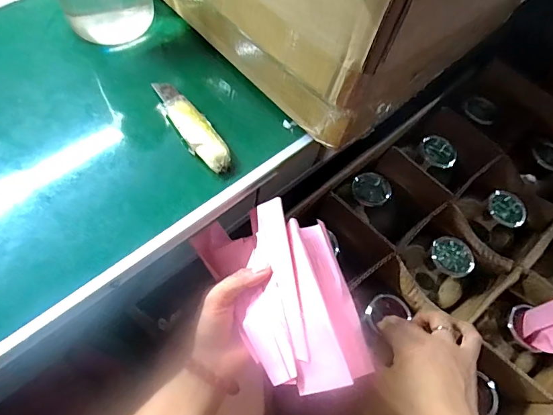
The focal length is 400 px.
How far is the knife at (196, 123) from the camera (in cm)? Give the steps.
Edges: (157, 82), (226, 172)
True size across the line of sight ≈ 10.2 cm
Size in pixels = √((226 - 157)² + (172 - 82)²) = 113 px
Distance = focal length × true size / size in pixels = 400 × 10.2 / 113 = 36.1 cm
